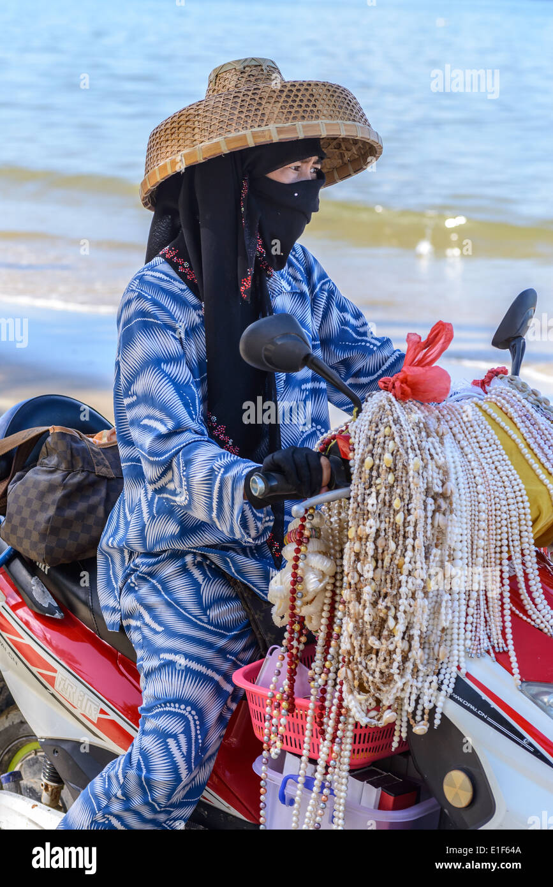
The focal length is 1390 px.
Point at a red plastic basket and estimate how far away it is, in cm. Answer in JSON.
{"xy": [298, 721], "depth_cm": 221.4}
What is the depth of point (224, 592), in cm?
249.3
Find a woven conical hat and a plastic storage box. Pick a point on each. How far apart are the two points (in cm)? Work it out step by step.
Woven conical hat: at (261, 120), depth ~ 241.3 cm
Plastic storage box: at (353, 810), depth ~ 224.8 cm
Difference in the image plane ~ 116.4 cm
Depth difference = 241.3 - 224.8 = 16.5 cm
Total distance = sqrt(difference in the image plane**2 + depth difference**2) = sqrt(116.4**2 + 16.5**2) = 117.6 cm
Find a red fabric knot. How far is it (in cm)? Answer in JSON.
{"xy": [422, 368], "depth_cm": 209.9}
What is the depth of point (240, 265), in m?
2.476
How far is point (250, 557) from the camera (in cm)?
246.6
